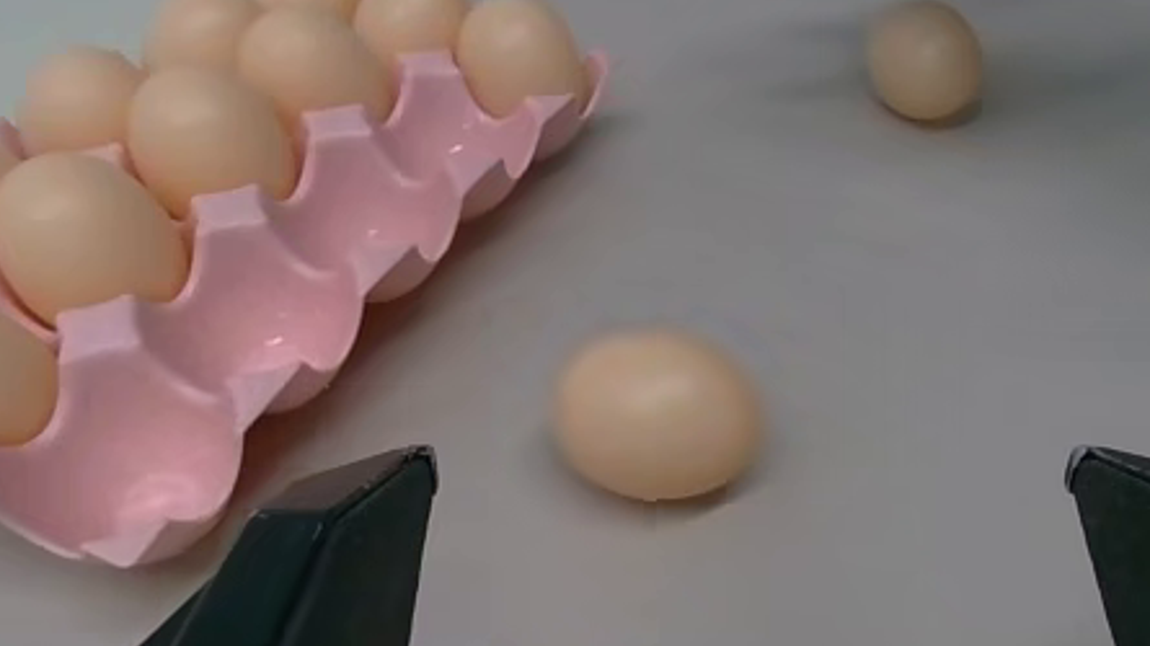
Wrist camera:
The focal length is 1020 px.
Grasp planning: width of the tan-orange egg located at (205, 135)?
around 38 millimeters

Which one is closer to the lens, the pale-pink egg carton or the tan-orange egg located at (205, 135), in this image?
the pale-pink egg carton

